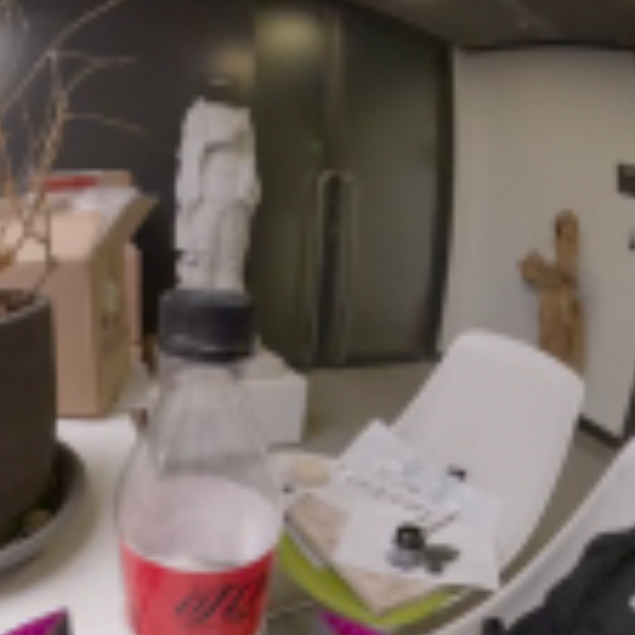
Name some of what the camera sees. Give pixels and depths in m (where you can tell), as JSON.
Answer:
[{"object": "clear plastic water bottle", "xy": [195, 530]}, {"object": "white statue", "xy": [223, 189], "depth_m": 2.035}]

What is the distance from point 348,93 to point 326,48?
1.135 ft

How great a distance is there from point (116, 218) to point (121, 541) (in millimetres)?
520

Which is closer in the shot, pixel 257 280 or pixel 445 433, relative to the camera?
pixel 445 433

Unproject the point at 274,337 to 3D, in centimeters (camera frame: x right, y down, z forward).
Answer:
(-26.7, 12.3, 314.2)

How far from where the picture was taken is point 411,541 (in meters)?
0.759

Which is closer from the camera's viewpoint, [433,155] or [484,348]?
[484,348]

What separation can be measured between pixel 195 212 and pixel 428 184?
83.92 inches

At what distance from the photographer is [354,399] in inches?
116.16

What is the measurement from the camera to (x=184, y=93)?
2.393 m

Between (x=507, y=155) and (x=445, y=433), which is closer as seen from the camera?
(x=445, y=433)

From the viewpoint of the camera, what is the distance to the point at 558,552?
2.206 ft

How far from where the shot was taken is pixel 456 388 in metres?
1.117

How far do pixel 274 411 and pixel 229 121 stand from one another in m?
1.293

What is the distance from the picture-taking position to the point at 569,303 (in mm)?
2811

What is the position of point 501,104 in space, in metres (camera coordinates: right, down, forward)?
(1.471, -1.664, 3.281)

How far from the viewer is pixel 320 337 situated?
3.355 metres

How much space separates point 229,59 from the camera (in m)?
2.483
